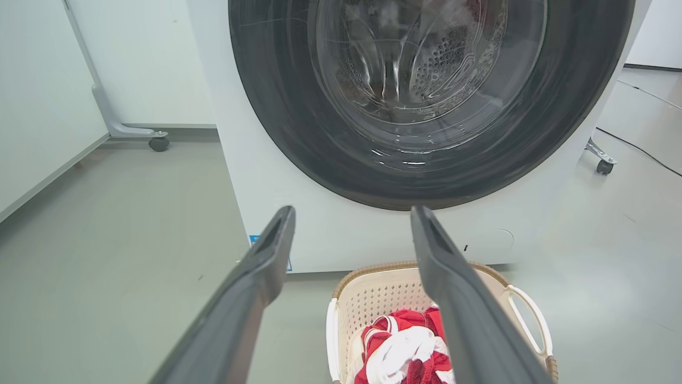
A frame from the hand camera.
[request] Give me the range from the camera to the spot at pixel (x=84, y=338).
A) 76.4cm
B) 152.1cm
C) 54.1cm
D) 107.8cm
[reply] C) 54.1cm
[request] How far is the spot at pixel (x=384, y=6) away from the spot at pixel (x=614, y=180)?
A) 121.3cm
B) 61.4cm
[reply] A) 121.3cm
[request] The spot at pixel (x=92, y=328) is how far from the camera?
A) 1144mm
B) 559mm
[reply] B) 559mm
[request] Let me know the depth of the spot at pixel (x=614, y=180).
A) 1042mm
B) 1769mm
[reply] A) 1042mm
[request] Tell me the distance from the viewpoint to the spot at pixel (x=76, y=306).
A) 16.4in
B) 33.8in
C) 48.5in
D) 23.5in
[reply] D) 23.5in
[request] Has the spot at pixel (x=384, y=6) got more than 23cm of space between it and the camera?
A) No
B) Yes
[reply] B) Yes
